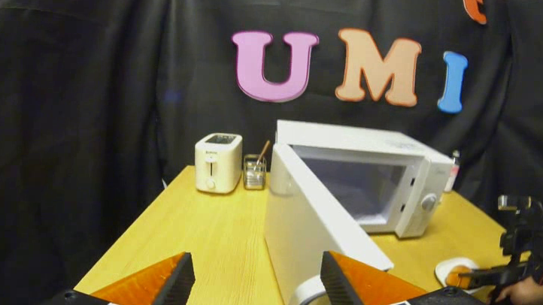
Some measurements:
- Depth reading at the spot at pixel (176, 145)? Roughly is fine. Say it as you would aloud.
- Eight hundred sixty-eight millimetres.
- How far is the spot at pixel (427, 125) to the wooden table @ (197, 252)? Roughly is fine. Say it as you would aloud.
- Nine hundred fifty-one millimetres.
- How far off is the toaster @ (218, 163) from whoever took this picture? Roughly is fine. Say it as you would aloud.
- Six hundred forty-nine millimetres.
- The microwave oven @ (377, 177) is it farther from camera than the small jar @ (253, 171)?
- No.
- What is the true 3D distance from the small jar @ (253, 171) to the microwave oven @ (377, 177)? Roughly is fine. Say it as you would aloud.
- Three hundred sixty-eight millimetres.
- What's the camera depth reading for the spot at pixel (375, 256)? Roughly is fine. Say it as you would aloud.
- One hundred sixty-six millimetres.
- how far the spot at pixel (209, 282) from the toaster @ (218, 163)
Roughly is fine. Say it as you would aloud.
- Three hundred seventy-three millimetres.
